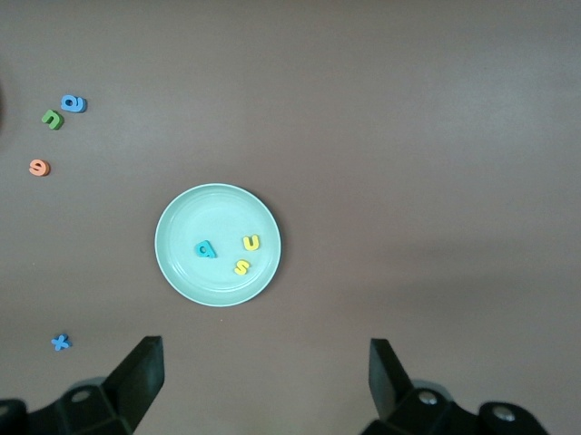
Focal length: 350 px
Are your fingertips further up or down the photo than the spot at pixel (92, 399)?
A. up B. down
A
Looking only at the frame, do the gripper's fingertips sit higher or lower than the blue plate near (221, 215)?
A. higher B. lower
B
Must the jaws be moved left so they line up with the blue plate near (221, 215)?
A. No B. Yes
B
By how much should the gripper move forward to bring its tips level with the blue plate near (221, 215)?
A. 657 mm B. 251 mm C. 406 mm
C
